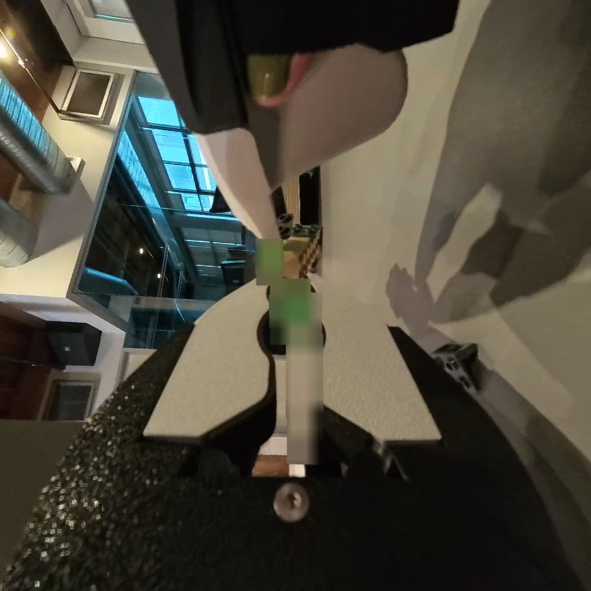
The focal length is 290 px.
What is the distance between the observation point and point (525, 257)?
0.312 feet

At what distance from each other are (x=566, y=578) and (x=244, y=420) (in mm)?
59

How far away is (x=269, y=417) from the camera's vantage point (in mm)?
74

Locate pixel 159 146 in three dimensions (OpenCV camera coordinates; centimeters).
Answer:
(-222.9, -242.8, 477.1)

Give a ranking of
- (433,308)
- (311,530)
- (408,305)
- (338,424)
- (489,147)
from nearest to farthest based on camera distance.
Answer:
(311,530), (338,424), (489,147), (433,308), (408,305)

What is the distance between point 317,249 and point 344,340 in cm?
8.1

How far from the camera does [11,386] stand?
3210mm

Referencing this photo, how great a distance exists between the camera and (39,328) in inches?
139.41

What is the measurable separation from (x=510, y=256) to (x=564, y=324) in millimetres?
28

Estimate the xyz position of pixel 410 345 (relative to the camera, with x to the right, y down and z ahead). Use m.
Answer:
(0.034, 0.015, 0.089)

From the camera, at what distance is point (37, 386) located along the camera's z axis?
334.4cm

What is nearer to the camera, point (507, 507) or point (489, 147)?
point (507, 507)

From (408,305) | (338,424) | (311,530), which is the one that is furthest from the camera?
(408,305)

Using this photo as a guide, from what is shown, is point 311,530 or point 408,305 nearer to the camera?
point 311,530

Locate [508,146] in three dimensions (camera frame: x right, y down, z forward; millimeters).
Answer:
(74, -51, 104)

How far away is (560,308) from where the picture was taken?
83 millimetres

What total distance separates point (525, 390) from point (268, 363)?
3.12 inches

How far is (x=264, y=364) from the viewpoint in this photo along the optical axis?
0.08 metres

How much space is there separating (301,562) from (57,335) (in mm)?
4188

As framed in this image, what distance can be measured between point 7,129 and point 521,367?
3413mm

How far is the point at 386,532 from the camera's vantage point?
46 millimetres

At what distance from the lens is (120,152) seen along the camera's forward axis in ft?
12.79

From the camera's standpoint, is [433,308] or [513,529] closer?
[513,529]
